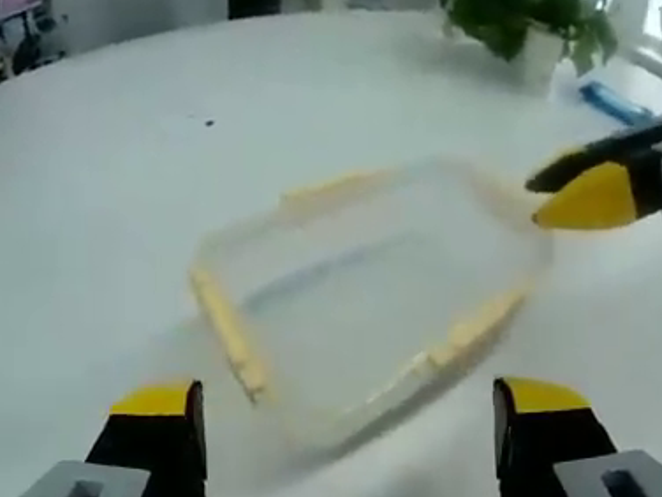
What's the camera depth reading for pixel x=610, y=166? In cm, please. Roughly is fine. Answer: About 13 centimeters
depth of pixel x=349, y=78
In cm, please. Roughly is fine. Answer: About 52 centimeters
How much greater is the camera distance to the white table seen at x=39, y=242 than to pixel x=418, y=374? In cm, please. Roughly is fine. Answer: About 5 centimeters
